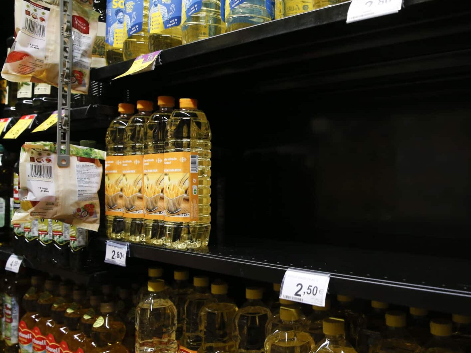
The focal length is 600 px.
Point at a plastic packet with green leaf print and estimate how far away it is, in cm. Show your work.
Location: (59, 185)
Opposite edges: (19, 171), (98, 201)
Apparent size = sqrt((98 - 19)^2 + (201 - 171)^2) = 85 px
Real size ≈ 15.8 cm
Depth = focal length * real size / apparent size = 600 * 15.8 / 85 = 111.5 cm
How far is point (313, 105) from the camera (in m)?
1.21
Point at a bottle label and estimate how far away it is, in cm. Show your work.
Location: (181, 186)
Opposite edges: (180, 151), (182, 221)
Apparent size = sqrt((182 - 180)^2 + (221 - 151)^2) = 70 px
Real size ≈ 12.2 cm
Depth = focal length * real size / apparent size = 600 * 12.2 / 70 = 104.6 cm
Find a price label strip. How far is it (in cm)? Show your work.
Location: (305, 287)
Opposite edges: (281, 284), (327, 290)
Apparent size = sqrt((327 - 281)^2 + (290 - 284)^2) = 46 px
Real size ≈ 6.6 cm
Depth = focal length * real size / apparent size = 600 * 6.6 / 46 = 86.1 cm
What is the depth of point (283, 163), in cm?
126.7
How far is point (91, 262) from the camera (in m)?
1.27
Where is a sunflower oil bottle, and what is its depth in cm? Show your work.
Location: (186, 177)
Opposite edges: (186, 248), (188, 98)
Apparent size = sqrt((188 - 186)^2 + (248 - 98)^2) = 150 px
Real size ≈ 27.6 cm
Depth = focal length * real size / apparent size = 600 * 27.6 / 150 = 110.4 cm
